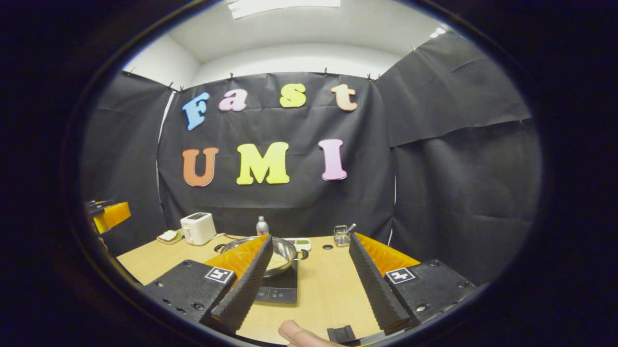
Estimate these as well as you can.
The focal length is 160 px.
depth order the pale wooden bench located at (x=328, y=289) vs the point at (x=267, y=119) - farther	the point at (x=267, y=119)
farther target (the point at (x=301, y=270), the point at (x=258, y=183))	the point at (x=258, y=183)
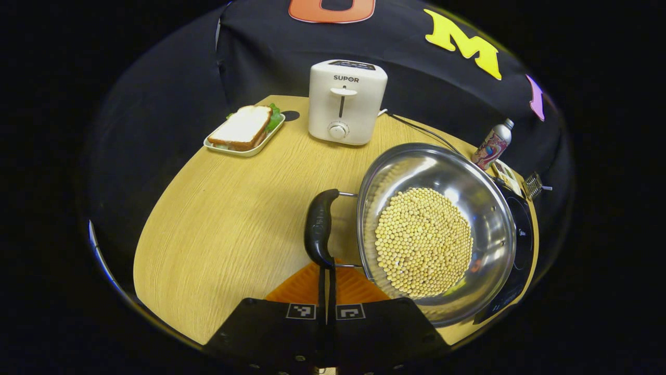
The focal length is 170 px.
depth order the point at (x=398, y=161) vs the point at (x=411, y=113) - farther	the point at (x=411, y=113)
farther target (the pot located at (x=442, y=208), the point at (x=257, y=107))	the point at (x=257, y=107)
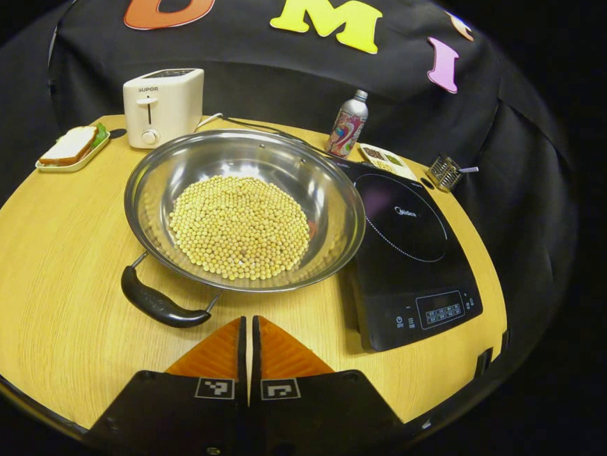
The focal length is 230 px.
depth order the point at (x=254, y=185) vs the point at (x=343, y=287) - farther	the point at (x=254, y=185)
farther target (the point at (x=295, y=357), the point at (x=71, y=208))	the point at (x=71, y=208)
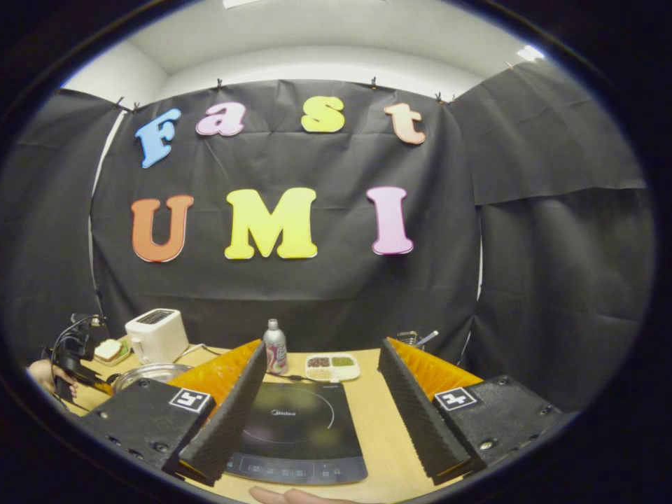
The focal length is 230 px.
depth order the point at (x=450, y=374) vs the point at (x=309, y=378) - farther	the point at (x=309, y=378)
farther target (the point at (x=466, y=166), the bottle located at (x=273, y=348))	the point at (x=466, y=166)
